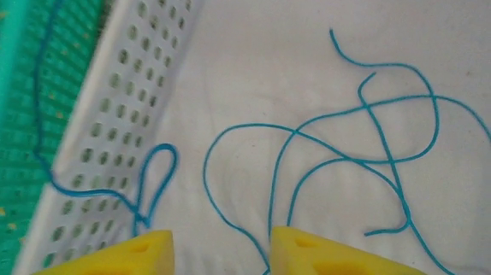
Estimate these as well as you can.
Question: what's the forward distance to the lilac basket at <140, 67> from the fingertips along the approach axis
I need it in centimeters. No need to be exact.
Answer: 13 cm along the approach axis.

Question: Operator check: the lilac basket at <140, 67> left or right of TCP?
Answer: Left!

